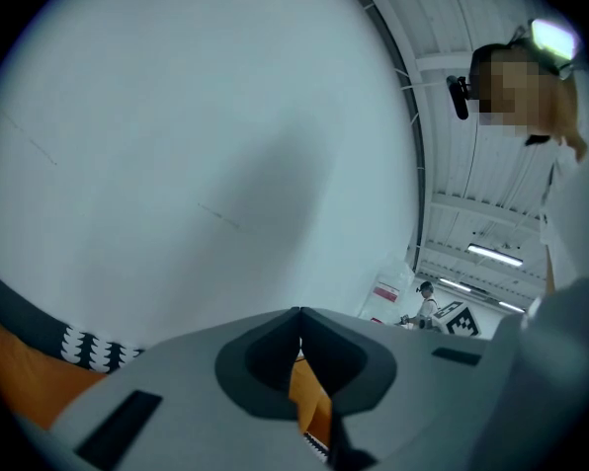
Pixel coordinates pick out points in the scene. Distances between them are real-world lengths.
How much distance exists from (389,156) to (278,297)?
1069mm

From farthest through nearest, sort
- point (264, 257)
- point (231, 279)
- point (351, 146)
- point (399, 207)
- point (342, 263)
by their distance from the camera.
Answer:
point (399, 207) → point (342, 263) → point (351, 146) → point (264, 257) → point (231, 279)

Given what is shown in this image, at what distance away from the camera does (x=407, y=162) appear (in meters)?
1.146

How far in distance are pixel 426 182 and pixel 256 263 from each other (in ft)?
7.598

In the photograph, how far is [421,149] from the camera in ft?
4.171

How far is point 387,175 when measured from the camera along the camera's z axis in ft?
2.810

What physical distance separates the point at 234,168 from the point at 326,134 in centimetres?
34.2

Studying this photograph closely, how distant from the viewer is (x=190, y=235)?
270 mm

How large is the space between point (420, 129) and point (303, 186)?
68.86 inches

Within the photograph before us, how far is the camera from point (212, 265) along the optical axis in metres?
0.313

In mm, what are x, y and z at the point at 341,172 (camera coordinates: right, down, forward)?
(181, -245, 537)

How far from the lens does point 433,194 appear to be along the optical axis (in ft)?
5.632

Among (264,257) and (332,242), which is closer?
(264,257)

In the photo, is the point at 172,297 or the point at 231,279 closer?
the point at 172,297

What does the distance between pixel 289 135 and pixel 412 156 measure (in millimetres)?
1695

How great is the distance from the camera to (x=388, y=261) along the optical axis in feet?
3.829

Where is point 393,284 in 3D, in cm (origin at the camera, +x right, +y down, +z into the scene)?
(76.8, 38.5, 100.4)

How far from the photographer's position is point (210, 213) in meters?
0.289

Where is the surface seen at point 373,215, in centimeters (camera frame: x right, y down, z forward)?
(45.7, -11.5, 80.8)

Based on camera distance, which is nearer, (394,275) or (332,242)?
(332,242)

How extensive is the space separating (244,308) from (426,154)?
214.5 centimetres

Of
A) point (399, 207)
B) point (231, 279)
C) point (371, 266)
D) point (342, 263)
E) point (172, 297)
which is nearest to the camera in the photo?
point (172, 297)

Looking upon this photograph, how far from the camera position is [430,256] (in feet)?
10.874
